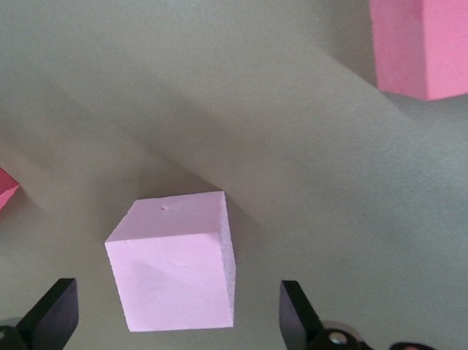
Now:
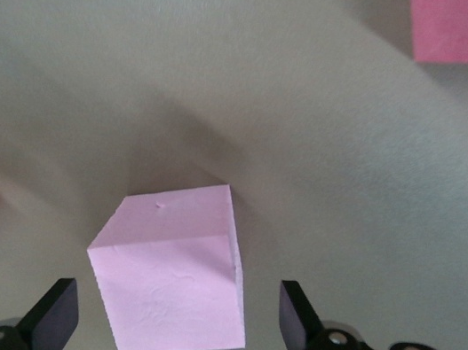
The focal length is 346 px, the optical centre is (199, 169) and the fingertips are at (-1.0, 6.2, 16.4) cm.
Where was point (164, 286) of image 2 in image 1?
[167, 274]
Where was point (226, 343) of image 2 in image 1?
[217, 322]
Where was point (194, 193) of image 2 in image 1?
[193, 198]
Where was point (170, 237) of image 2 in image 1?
[172, 234]
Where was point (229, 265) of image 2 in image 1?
[219, 257]
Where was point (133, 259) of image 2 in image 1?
[142, 251]
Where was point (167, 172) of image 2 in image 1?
[171, 179]
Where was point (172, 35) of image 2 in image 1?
[176, 66]
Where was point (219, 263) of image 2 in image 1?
[211, 255]
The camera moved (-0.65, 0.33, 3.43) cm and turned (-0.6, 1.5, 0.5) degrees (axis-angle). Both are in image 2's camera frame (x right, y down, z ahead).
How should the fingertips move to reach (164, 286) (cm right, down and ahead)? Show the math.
In image 1: (167, 274)
Lens distortion: small
Corrected for the turn = (167, 274) rotated by (0.6, -1.5, -0.5) degrees = (159, 271)
Parallax in y = 271 - 286 = -15 px
Pixels from centre = 271 - 169 = 102 px
Depth = (focal length × move down - pixels from centre × move ahead) / parallax = (346 × 0.33 - 102 × 3.43) / (-15) = (114.18 - 349.86) / (-15) = -235.68 / (-15) = 15.7 cm
Right of the camera = (x - centre x) × depth / focal length = (164 - 199) × 15.7 / 346 = -1.6 cm
Down from the camera = (y - centre y) × depth / focal length = (286 - 169) × 15.7 / 346 = 5.3 cm
Offset = (right, down, depth) - fingertips = (-1.6, 5.3, 15.7) - (-1.0, 6.2, 16.4) = (-0.6, -0.9, -0.7) cm
Would the fingertips close on that exact spot? yes
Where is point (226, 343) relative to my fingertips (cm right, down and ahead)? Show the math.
In image 1: (217, 322)
Lens distortion: small
Corrected for the turn = (217, 322) rotated by (0.6, -1.5, -0.5) degrees = (209, 317)
Parallax in y = 317 - 343 = -26 px
Pixels from centre = 317 - 169 = 148 px
Depth = (focal length × move down - pixels from centre × move ahead) / parallax = (346 × 0.33 - 148 × 3.43) / (-26) = (114.18 - 507.64) / (-26) = -393.46 / (-26) = 15.1 cm
Right of the camera = (x - centre x) × depth / focal length = (226 - 199) × 15.1 / 346 = 1.2 cm
Down from the camera = (y - centre y) × depth / focal length = (343 - 169) × 15.1 / 346 = 7.6 cm
Offset = (right, down, depth) - fingertips = (1.2, 7.6, 15.1) - (-1.0, 6.2, 16.4) = (2.2, 1.4, -1.3) cm
Would the fingertips close on that exact spot? maybe
